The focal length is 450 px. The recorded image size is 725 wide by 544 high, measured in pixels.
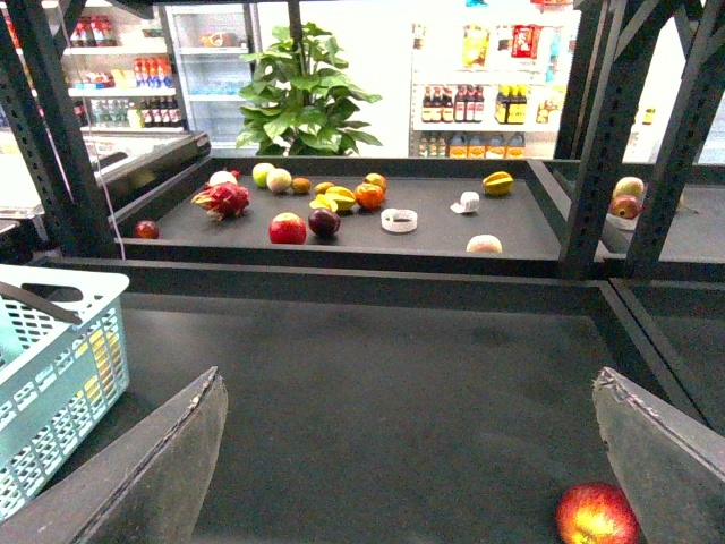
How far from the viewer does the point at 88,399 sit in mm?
608

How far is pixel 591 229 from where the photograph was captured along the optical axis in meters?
0.830

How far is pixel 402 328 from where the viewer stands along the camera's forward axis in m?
0.845

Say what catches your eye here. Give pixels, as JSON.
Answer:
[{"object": "red apple", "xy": [595, 513]}]

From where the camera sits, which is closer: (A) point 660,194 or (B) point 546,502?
(B) point 546,502

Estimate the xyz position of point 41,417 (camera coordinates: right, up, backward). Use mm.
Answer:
(-382, -167, -530)

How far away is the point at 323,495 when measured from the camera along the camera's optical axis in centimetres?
55.8

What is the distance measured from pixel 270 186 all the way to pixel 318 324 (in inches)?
29.12

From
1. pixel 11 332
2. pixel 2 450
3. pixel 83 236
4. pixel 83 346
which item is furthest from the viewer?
pixel 83 236

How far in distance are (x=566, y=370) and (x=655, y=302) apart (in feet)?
0.879

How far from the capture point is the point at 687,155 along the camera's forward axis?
29.52 inches

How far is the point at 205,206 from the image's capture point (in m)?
1.237

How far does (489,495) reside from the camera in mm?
553

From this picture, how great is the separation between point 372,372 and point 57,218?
74.5 cm

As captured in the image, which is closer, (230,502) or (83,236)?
(230,502)

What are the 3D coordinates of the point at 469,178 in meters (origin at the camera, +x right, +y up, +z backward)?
(0.366, 0.340, -1.550)

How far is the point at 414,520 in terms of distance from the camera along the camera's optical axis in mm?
529

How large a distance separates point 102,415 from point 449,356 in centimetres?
54.5
